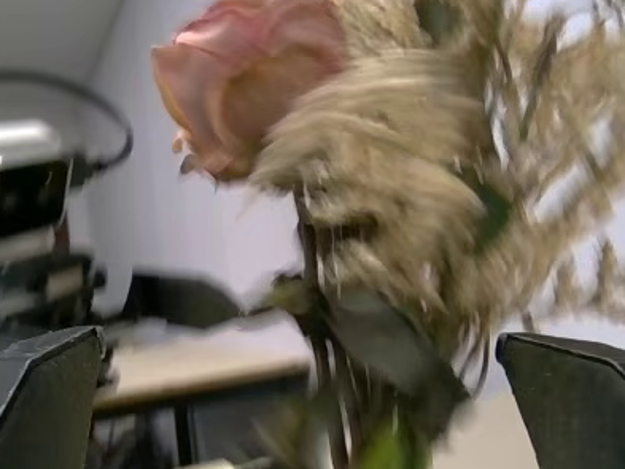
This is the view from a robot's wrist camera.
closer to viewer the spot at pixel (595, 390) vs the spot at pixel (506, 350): the spot at pixel (595, 390)
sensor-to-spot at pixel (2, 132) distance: 0.27 m
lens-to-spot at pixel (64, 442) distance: 0.08 m
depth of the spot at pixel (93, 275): 0.30 m
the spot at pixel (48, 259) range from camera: 0.27 m
